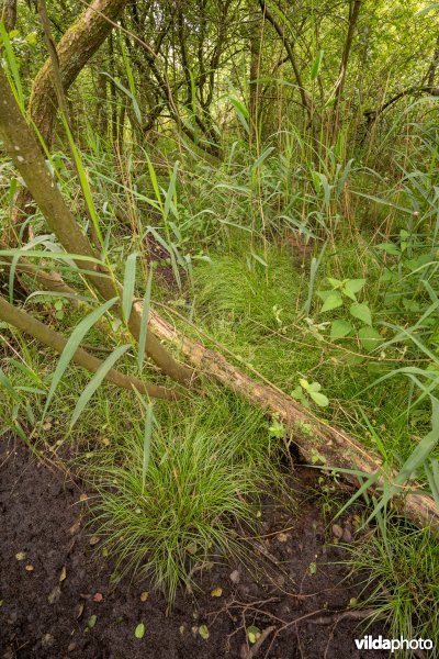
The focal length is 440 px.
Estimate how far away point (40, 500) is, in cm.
136.2
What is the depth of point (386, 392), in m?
1.433
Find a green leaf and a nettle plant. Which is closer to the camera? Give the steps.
Green leaf: pixel (75, 346), depth ≈ 87.9 cm
Nettle plant: pixel (353, 311), depth ≈ 132.2 cm
Depths: 87.9 < 132.2
Closer to the camera: green leaf
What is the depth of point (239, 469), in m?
1.363
